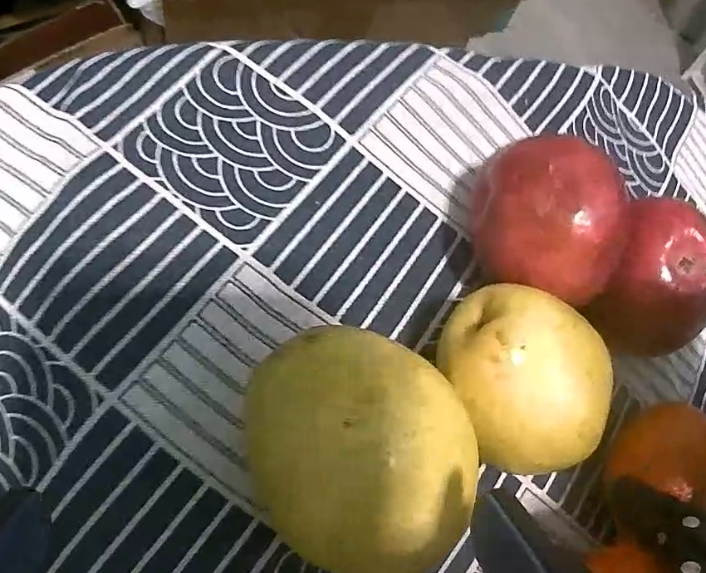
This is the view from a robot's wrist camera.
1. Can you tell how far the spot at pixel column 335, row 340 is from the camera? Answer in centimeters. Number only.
14.0
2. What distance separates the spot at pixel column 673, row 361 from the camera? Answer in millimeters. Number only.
239
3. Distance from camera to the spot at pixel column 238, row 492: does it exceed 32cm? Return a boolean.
False
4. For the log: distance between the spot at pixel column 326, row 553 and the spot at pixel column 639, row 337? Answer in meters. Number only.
0.166
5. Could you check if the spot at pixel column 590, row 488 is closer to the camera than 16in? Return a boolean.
True
